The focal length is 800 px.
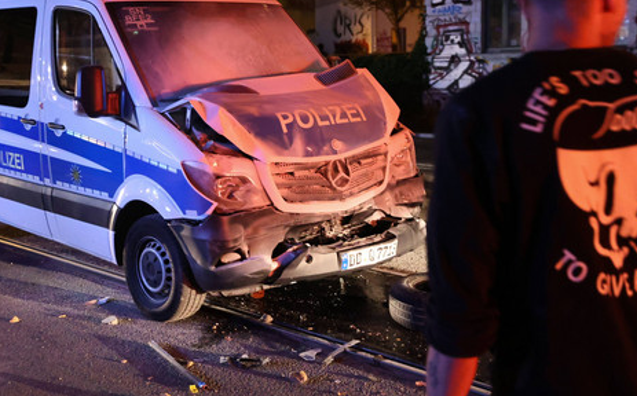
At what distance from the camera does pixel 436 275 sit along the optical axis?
1.67 meters

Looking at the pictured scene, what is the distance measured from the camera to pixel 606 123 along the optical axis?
1.64m

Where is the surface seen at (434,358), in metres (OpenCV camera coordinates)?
(0.24, 0.34, 1.72)

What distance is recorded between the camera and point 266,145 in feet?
16.4

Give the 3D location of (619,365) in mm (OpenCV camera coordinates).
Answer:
(600, 333, 1627)

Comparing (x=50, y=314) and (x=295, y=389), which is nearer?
(x=295, y=389)

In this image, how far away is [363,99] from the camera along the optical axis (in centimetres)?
568

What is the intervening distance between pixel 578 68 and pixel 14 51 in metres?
5.88

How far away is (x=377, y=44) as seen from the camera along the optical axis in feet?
130

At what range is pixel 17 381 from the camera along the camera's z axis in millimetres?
4573

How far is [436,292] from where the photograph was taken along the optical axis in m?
1.68

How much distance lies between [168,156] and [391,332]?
184 centimetres

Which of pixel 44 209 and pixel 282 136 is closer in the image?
pixel 282 136

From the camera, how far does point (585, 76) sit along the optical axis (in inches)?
65.1

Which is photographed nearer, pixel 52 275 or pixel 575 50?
pixel 575 50

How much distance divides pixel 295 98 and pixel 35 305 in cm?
252

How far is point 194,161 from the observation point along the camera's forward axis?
4896 millimetres

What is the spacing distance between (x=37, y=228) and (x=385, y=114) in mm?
3052

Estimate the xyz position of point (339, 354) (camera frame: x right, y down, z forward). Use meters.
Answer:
(0.12, 0.95, 4.90)

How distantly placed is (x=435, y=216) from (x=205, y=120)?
3440mm

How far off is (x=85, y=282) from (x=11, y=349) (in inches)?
59.0

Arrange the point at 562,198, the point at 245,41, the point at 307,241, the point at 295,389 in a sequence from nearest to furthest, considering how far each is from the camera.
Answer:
1. the point at 562,198
2. the point at 295,389
3. the point at 307,241
4. the point at 245,41

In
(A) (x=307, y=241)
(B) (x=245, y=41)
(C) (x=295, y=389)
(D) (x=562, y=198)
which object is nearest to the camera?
(D) (x=562, y=198)
